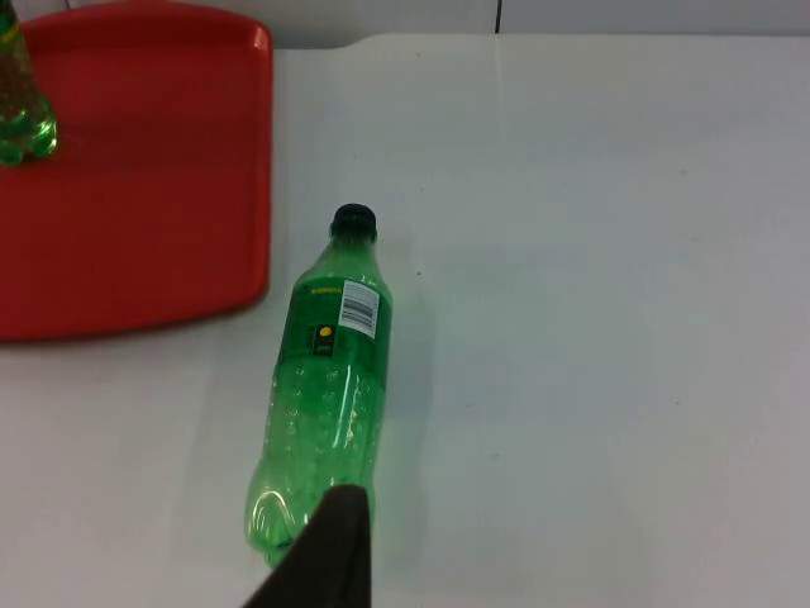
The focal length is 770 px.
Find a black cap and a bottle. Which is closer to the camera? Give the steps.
Black cap: pixel (356, 221), depth ≈ 50.4 cm
Bottle: pixel (327, 398), depth ≈ 39.5 cm
Depths: 39.5 < 50.4
Closer to the camera: bottle
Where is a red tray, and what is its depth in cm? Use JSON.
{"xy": [139, 228], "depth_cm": 55.3}
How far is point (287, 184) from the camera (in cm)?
58.8
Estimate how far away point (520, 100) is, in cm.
65.8
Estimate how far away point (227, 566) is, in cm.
39.9
